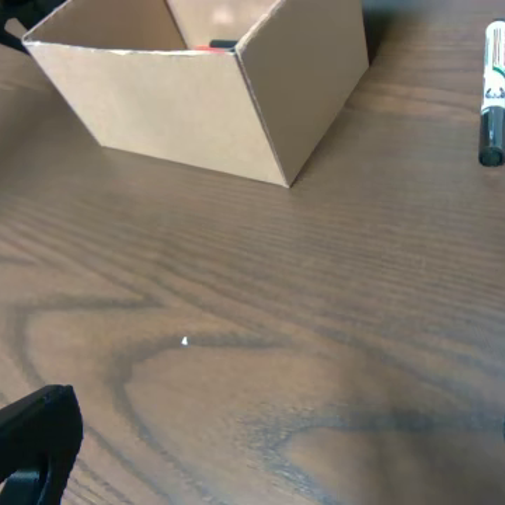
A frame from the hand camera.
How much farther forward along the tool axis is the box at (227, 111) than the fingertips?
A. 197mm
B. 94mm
A. 197mm
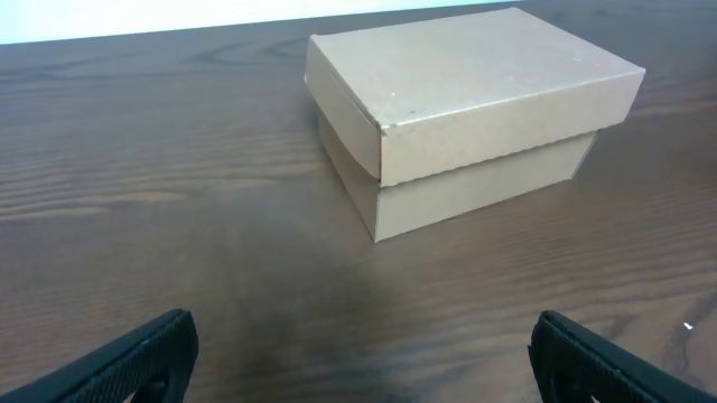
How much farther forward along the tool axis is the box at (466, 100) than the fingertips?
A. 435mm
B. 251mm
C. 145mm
C. 145mm
